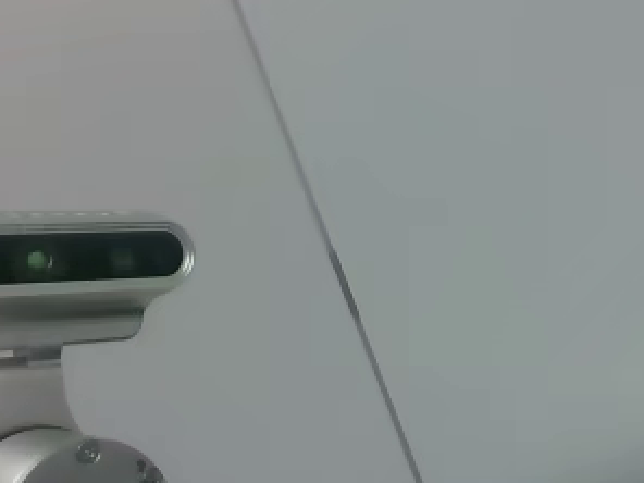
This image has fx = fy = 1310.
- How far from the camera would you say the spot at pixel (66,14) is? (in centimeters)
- Roughly 80 cm.
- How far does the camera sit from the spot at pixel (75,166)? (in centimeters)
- Roughly 81 cm.
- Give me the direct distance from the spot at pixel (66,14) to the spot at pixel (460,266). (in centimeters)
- Roughly 29 cm.
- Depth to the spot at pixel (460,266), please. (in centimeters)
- Roughly 86 cm.
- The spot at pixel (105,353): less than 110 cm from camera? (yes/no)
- Yes.
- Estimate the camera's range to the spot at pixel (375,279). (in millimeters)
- Roughly 851 mm.
